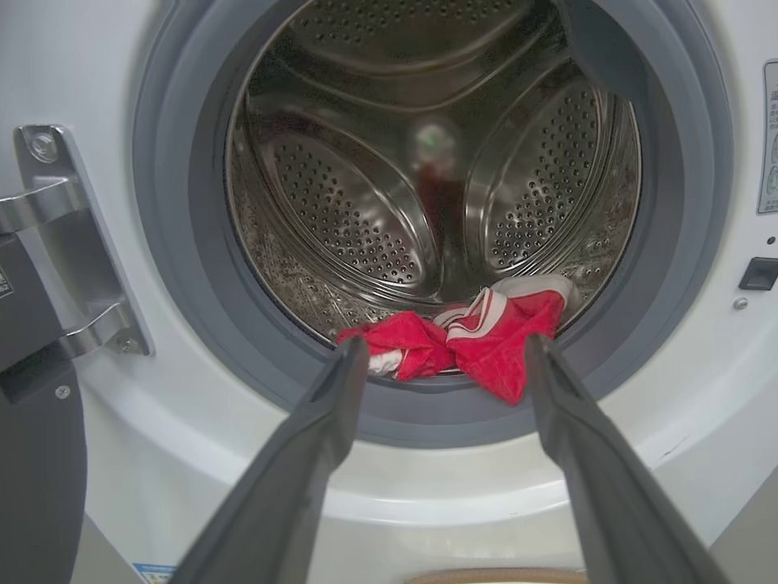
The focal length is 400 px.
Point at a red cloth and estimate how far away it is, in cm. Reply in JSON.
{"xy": [409, 354], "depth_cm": 34.6}
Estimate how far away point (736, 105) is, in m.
0.197
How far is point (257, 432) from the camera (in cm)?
30.9
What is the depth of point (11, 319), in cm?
18.0
